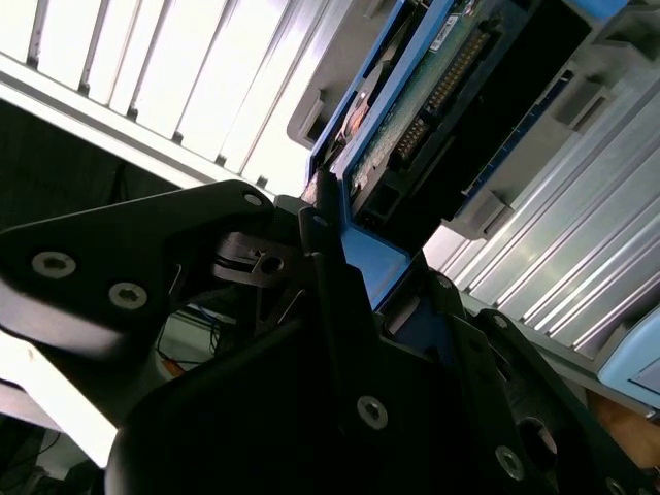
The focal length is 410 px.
<question>Pick the nearer of pixel <608, 59> and pixel <488, 352>. Reply in plain English.</question>
<answer>Pixel <488, 352> is closer to the camera.</answer>
<question>Pick the nearer of pixel <573, 249> and pixel <188, 252>. Reply in plain English.</question>
<answer>Pixel <188, 252> is closer to the camera.</answer>
<question>Pick the nearer of pixel <608, 202> and pixel <481, 428>. Reply in plain English.</question>
<answer>Pixel <481, 428> is closer to the camera.</answer>
<question>Along the viewing direction, how far away is pixel <139, 301> in cm? Reply in plain English.</question>
<answer>The depth is 7.1 centimeters.</answer>
<question>Roughly how far is pixel <608, 59> from pixel <488, 352> in the actual scene in cm? Reply in plain English.</question>
<answer>I'd say 31.2 centimeters.</answer>
